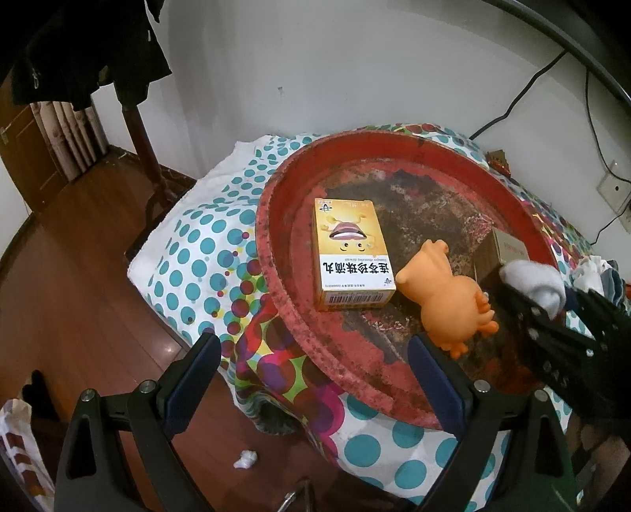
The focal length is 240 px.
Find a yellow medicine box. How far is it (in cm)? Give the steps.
Location: (351, 252)
Edge pixels: (318, 253), (387, 249)
Span in the image = √((387 − 318)² + (253 − 249)²) = 69 px
Actual span ≈ 5.1 cm
Distance from the camera = focal length × actual span ÷ span in the image = 240 × 5.1 ÷ 69 = 17.7 cm
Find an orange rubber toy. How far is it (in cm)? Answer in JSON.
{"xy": [450, 299], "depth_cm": 13.8}
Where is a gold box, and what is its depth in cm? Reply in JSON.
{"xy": [509, 248], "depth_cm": 16.9}
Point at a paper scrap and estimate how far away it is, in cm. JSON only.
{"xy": [245, 459], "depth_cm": 51.1}
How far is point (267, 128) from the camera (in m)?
0.60
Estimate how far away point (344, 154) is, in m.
0.27
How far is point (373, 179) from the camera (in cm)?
26.8
